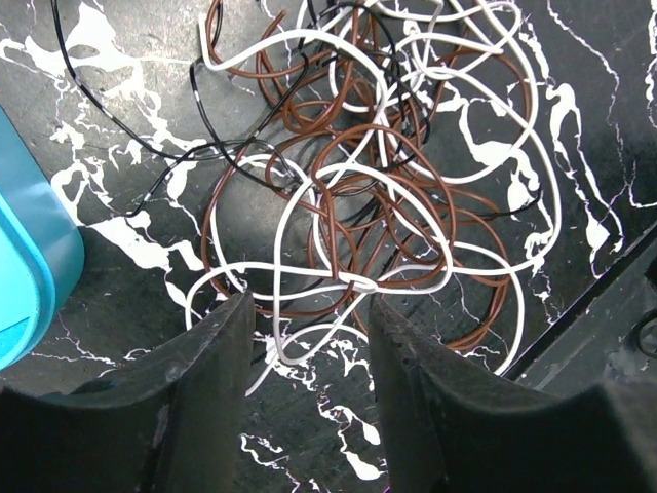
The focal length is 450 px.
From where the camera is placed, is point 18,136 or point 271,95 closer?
point 18,136

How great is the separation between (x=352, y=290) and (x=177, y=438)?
13.9 centimetres

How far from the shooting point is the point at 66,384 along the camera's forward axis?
0.17 metres

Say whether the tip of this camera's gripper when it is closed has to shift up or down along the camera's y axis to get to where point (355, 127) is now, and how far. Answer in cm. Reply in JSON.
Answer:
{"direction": "up", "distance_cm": 6.4}

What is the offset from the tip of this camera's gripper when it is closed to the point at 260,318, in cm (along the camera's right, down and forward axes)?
(-2.2, 1.2, 4.0)

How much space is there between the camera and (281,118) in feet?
0.57

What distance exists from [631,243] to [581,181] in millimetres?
58

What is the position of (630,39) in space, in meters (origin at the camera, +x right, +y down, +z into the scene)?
(0.154, -0.105, 0.229)

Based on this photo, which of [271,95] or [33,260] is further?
[271,95]

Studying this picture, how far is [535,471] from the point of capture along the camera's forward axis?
41 millimetres

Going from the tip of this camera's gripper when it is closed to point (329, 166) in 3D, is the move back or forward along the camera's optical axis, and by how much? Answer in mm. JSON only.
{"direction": "forward", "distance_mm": 25}

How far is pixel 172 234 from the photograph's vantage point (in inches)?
6.64

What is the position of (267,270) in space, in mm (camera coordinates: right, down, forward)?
(-26, 10, 185)

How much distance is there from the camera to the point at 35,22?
0.14m

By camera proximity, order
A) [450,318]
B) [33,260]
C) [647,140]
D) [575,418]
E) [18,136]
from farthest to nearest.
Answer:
[647,140] → [450,318] → [18,136] → [33,260] → [575,418]

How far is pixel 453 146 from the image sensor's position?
8.07 inches

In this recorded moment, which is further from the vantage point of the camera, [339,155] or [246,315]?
[339,155]

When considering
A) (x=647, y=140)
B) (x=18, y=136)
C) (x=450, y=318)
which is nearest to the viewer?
(x=18, y=136)

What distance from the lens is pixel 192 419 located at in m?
0.07

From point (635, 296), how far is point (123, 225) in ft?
0.95

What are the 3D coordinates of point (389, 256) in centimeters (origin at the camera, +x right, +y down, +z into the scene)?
(2.8, 0.5, 20.5)

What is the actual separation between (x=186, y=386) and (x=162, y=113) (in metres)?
0.12

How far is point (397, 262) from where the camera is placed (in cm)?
20.7

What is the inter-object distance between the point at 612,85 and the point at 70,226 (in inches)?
10.23

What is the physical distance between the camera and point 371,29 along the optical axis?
0.18 meters

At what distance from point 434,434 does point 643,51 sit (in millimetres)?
261

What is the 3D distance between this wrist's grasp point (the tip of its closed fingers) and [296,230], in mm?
46
